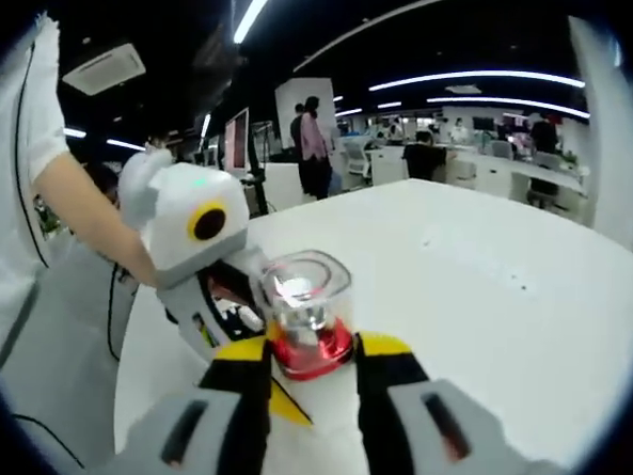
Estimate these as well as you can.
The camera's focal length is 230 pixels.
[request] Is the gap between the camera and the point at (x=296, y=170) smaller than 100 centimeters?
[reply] nope
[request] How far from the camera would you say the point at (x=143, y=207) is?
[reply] approx. 9.8 centimeters
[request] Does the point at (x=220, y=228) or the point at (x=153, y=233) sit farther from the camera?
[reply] the point at (x=220, y=228)
